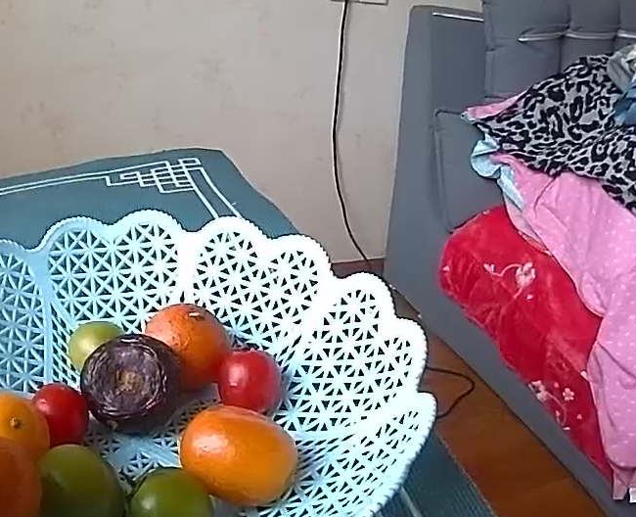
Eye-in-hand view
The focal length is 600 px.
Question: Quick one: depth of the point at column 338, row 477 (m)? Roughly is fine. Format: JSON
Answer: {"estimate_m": 0.2}

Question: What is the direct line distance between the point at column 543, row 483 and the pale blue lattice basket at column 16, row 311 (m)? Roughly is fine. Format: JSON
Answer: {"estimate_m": 1.2}

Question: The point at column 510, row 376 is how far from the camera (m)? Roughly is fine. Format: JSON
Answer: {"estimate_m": 1.4}

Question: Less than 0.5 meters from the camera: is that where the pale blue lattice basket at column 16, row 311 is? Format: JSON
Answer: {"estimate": true}

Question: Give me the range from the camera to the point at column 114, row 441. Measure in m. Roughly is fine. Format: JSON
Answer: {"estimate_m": 0.2}

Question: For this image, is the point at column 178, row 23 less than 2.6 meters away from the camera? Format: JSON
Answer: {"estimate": true}

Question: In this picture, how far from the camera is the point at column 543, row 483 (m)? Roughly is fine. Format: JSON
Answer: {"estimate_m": 1.2}

